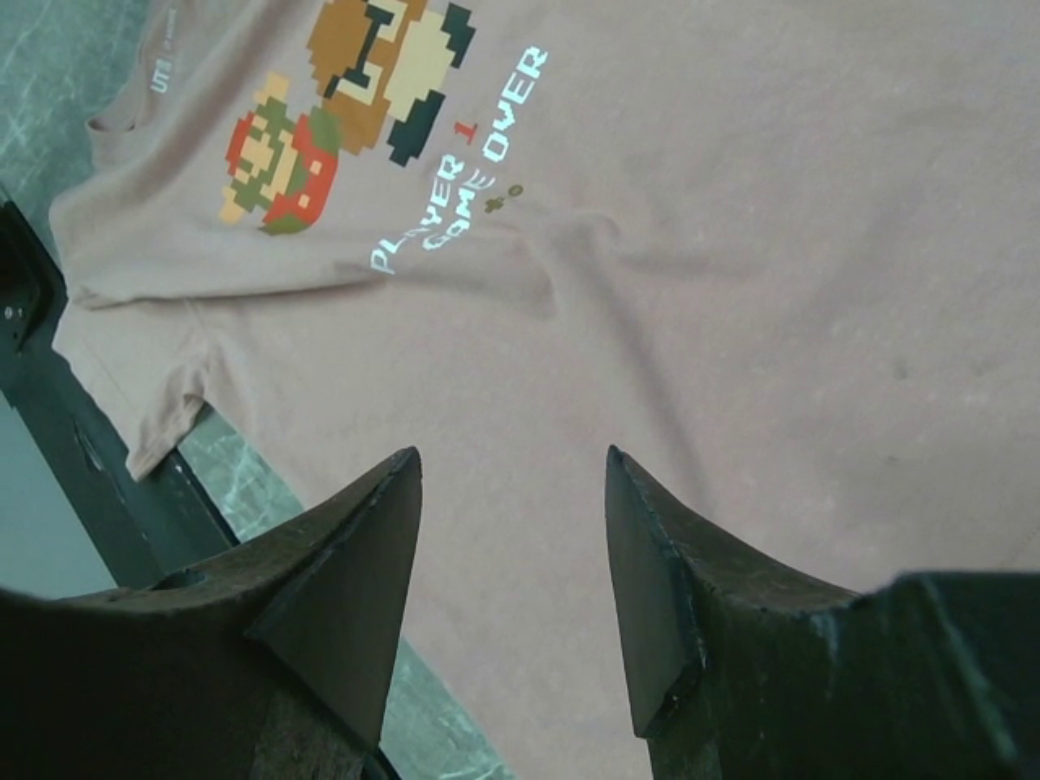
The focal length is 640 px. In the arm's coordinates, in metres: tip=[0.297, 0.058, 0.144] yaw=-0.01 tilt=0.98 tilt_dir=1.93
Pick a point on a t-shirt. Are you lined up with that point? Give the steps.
T-shirt: pixel (720, 239)
Where the gripper would land if lowered straight down: (676, 435)
Gap right in the picture ≈ 0.018 m
Gap up in the picture ≈ 0.079 m
Picture right, in the arm's axes = (cos(yaw), sin(yaw)) = (cos(-0.01), sin(-0.01)) = (1.000, -0.010)
Picture up, in the arm's axes = (-sin(yaw), cos(yaw)) = (0.010, 1.000)
Move = gap right * picture right + gap up * picture up = 0.018 * (1.000, -0.010) + 0.079 * (0.010, 1.000) = (0.019, 0.079) m
Target = tip + move = (0.297, 0.058) + (0.019, 0.079) = (0.316, 0.137) m
Length of the move = sqrt(0.019^2 + 0.079^2) = 0.081 m
Lined up (within 0.02 m)? 0.081 >= 0.02, so no
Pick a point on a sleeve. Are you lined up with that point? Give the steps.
Sleeve: pixel (138, 356)
Where the gripper would land if lowered straight down: (676, 435)
Gap right in the picture ≈ -0.386 m
Gap up in the picture ≈ 0.043 m
Picture right, in the arm's axes = (cos(yaw), sin(yaw)) = (cos(-0.01), sin(-0.01)) = (1.000, -0.010)
Picture up, in the arm's axes = (-sin(yaw), cos(yaw)) = (0.010, 1.000)
Move = gap right * picture right + gap up * picture up = -0.386 * (1.000, -0.010) + 0.043 * (0.010, 1.000) = (-0.386, 0.047) m
Target = tip + move = (0.297, 0.058) + (-0.386, 0.047) = (-0.089, 0.105) m
Length of the move = sqrt((-0.386)^2 + 0.047^2) = 0.389 m
Lined up (within 0.02 m)? 0.389 >= 0.02, so no
